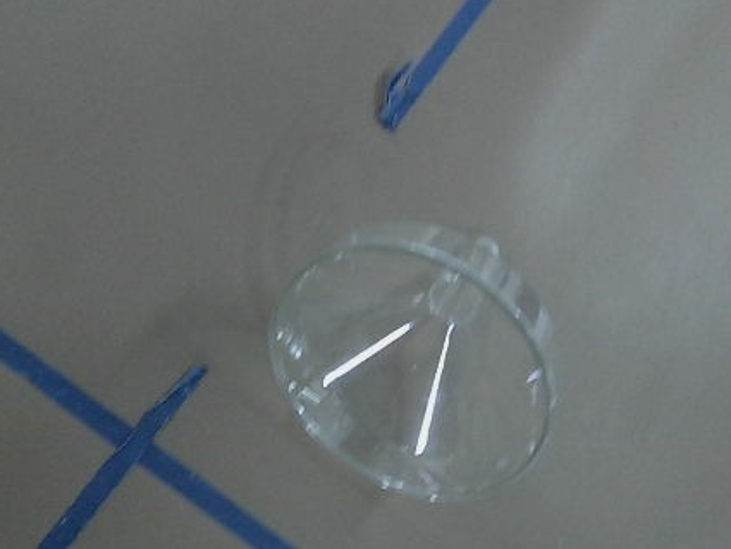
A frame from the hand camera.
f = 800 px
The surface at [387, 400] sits 13.7in from the camera.
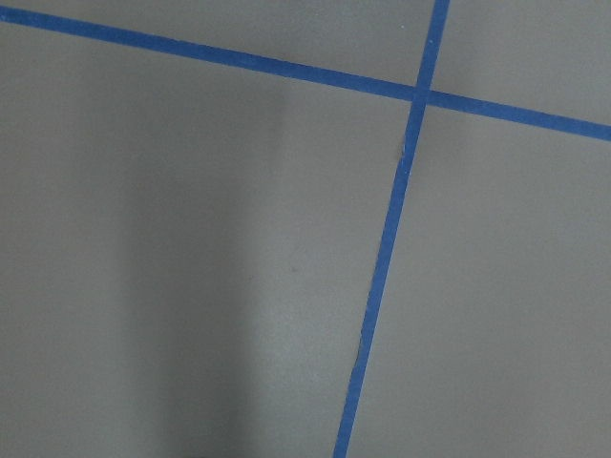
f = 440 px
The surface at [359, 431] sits 13.5in from the camera.
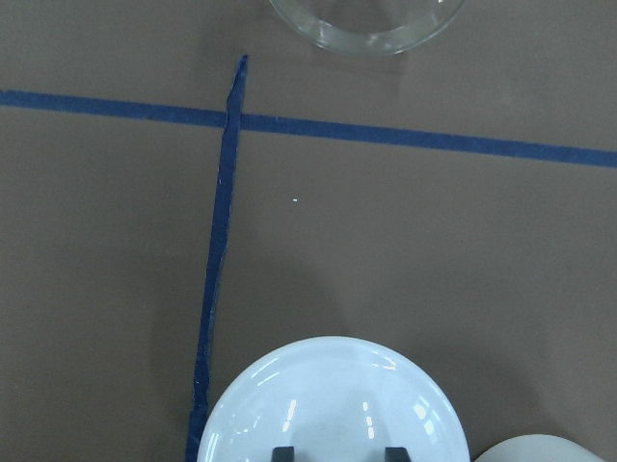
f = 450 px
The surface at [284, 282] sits 9.9in from the camera.
